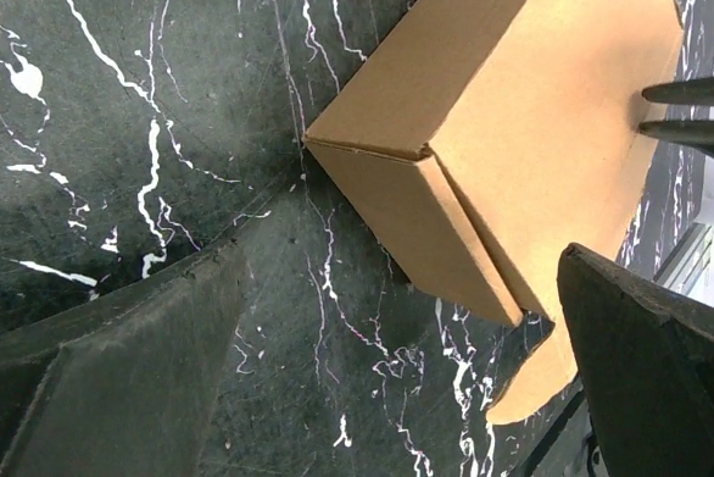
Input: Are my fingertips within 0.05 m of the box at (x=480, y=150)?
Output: Yes.
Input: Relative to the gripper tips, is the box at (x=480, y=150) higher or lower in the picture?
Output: Higher.
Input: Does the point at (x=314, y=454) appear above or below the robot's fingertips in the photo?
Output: Below.
